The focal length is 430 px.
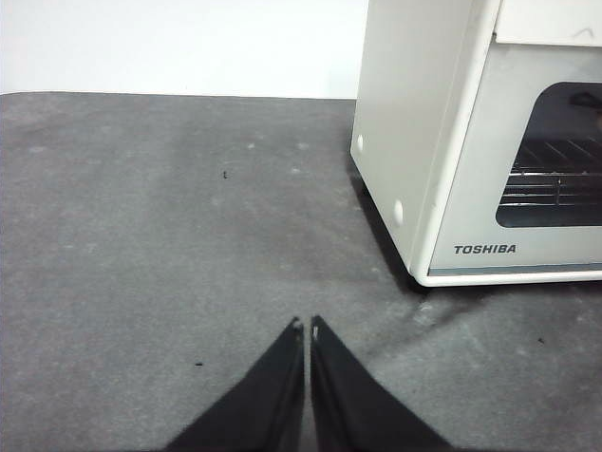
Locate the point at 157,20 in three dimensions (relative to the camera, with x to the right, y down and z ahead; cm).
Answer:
(-20.1, -28.8, 61.2)

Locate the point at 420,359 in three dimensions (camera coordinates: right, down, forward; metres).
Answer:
(0.072, 0.081, 0.261)

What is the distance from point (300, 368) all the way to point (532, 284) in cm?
28.5

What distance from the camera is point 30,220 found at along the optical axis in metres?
0.368

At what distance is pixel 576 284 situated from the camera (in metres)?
0.327

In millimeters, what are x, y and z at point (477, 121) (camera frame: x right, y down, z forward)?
(90, -54, 219)

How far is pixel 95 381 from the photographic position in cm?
23.9

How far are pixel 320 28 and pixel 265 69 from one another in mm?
101

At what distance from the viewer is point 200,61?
645 millimetres

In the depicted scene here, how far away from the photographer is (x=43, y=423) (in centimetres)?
21.7

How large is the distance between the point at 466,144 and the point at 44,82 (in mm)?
648

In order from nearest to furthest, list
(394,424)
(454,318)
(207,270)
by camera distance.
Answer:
(394,424) → (454,318) → (207,270)

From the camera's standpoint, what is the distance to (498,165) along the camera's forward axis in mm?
237

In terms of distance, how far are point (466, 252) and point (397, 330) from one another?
0.220 feet

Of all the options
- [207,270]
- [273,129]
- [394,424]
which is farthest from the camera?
[273,129]

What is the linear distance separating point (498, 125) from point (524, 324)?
0.144m

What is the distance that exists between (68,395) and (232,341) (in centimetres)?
9.0

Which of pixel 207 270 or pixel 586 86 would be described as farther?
pixel 207 270

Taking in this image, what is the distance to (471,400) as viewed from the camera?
238mm

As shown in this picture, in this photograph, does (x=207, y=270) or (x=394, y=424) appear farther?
(x=207, y=270)

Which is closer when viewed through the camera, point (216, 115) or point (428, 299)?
point (428, 299)

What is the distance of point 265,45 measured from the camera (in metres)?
0.641

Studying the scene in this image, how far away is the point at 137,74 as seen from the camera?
0.650 meters
